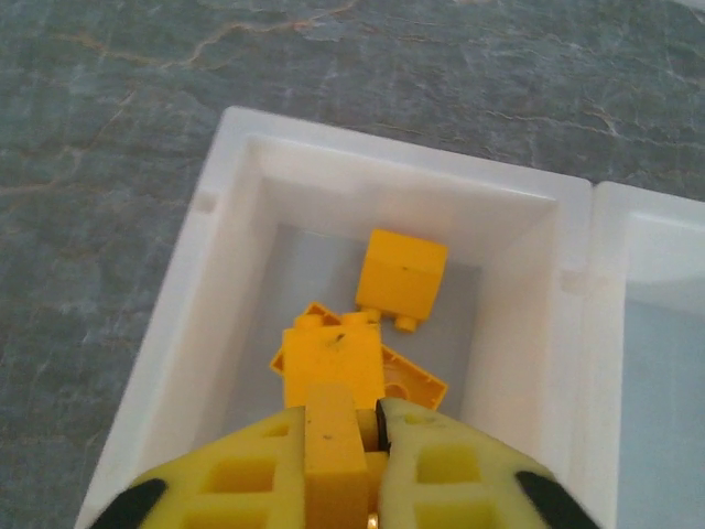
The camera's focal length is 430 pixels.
**Question:** How far is the yellow brick at (332, 370) in front of your fingers, counting only the direction they point? Reply in plain English.
**Answer:** Roughly 40 millimetres.

**Question:** how much to nudge the hand left or right for the yellow brick at (332, 370)
Reply in plain English.
**Answer:** For the yellow brick at (332, 370): 7 millimetres left.

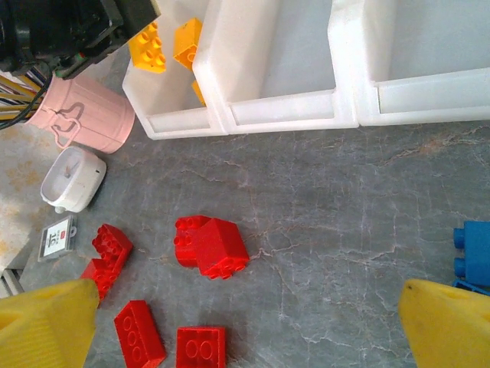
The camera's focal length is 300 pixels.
**Question:** How far is the pink pencil cup at (88, 111) in front of your fingers, counting only the direction they point? Reply in plain English.
**Answer:** Roughly 322 millimetres.

**Question:** how much to nudge the hand left or right for the blue brick at (473, 253)
Reply in plain English.
**Answer:** For the blue brick at (473, 253): 114 millimetres right.

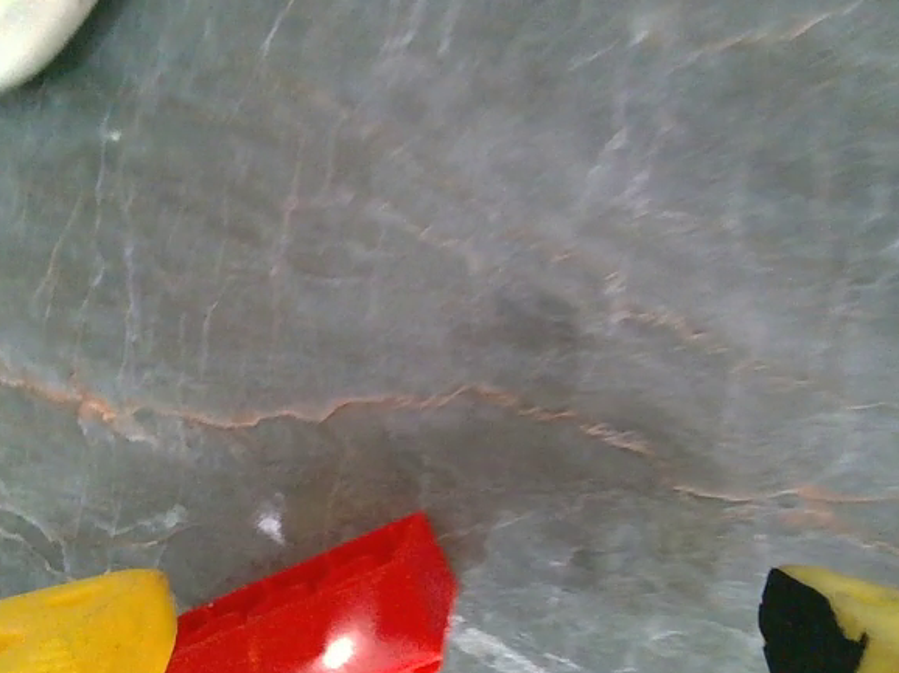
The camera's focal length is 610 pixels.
**Question:** How far is the red lego at (308, 644) in front of your fingers, counting only the direction they point? Reply in plain English.
**Answer:** Roughly 8 millimetres.

**Question:** how much to nudge the hand left or right for the red lego at (308, 644)
Reply in plain English.
**Answer:** For the red lego at (308, 644): 27 millimetres left.

